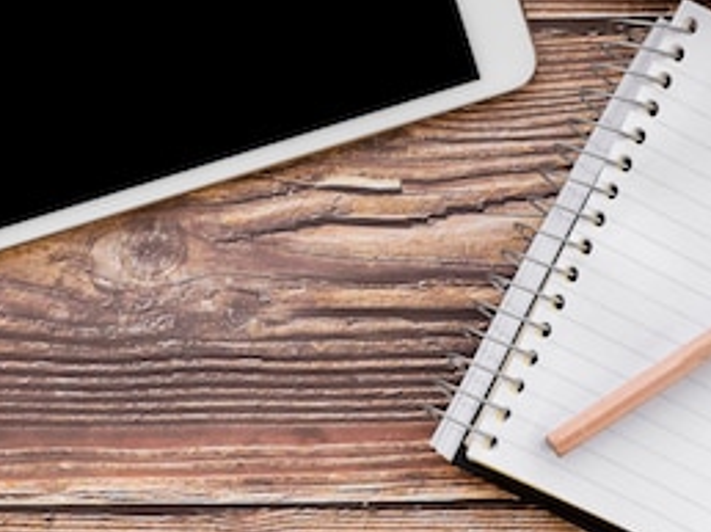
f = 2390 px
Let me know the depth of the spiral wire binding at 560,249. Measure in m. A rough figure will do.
roughly 0.71 meters
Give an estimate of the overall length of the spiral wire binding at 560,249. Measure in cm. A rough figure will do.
roughly 14 centimeters
